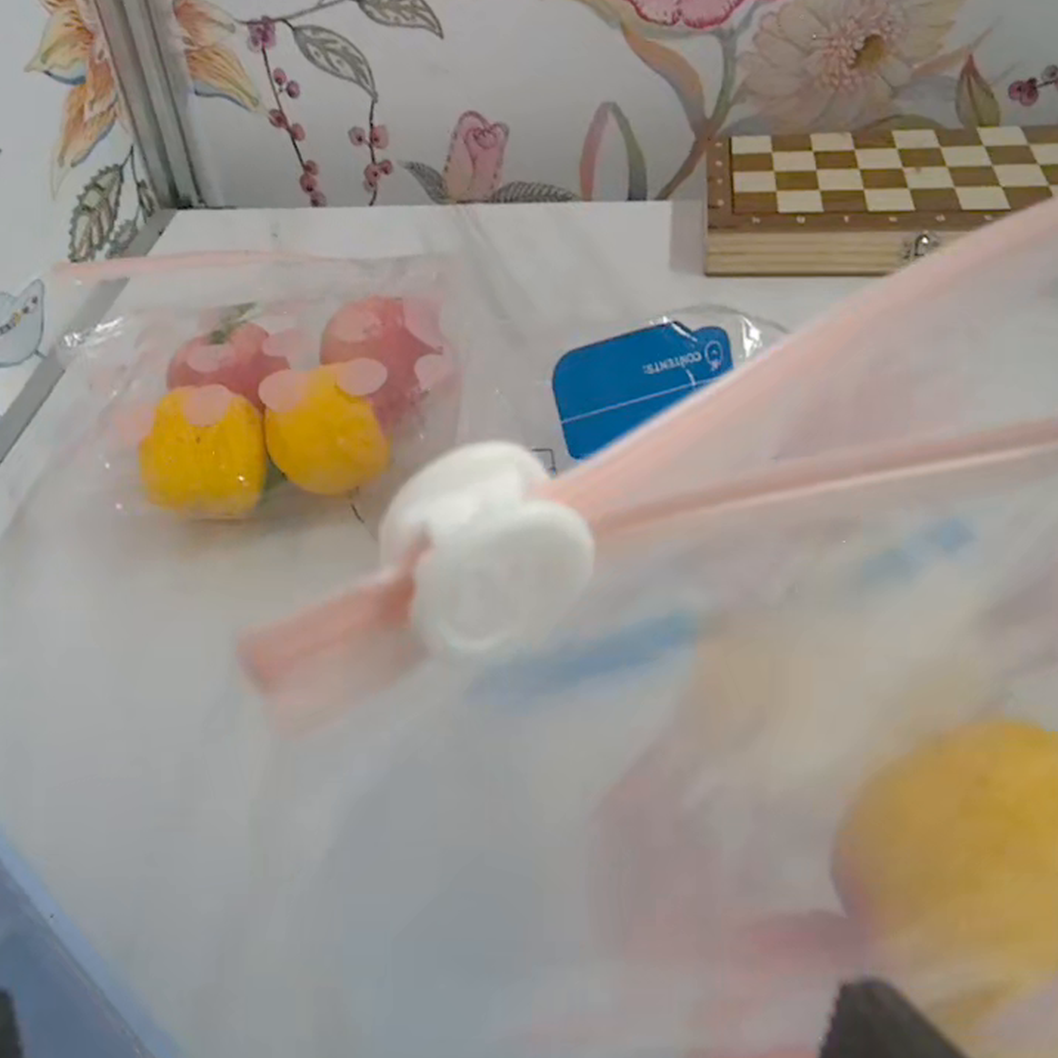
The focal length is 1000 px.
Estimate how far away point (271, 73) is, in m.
0.775
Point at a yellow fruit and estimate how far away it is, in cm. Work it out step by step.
Pixel: (206, 463)
Edges: (203, 386), (203, 516)
Span in pixels = 516 - 386 = 130 px
Real span: about 5.9 cm
Distance = focal length * real span / span in pixels = 1000 * 5.9 / 130 = 45.4 cm
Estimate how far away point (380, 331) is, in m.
0.501
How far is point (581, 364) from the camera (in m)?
0.455
